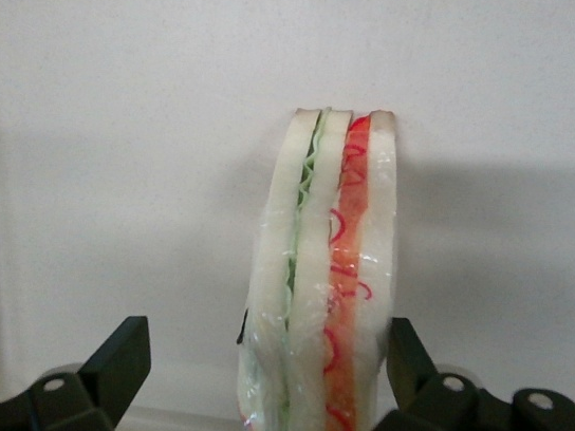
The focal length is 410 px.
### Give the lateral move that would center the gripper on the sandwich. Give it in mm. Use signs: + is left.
-20

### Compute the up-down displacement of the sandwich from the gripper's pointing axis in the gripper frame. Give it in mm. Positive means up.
+27

